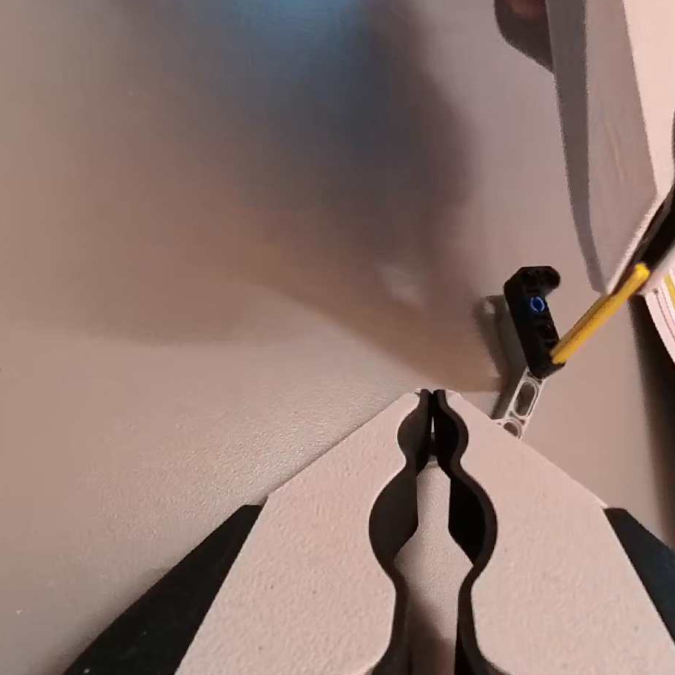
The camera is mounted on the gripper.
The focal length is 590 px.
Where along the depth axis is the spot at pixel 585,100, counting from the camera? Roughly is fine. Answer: 110 millimeters
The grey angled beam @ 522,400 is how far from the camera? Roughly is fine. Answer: 165 millimeters
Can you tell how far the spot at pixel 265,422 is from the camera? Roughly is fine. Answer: 144 millimeters
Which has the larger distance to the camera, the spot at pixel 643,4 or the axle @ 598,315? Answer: The axle @ 598,315
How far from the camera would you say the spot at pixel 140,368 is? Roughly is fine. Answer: 142 millimeters
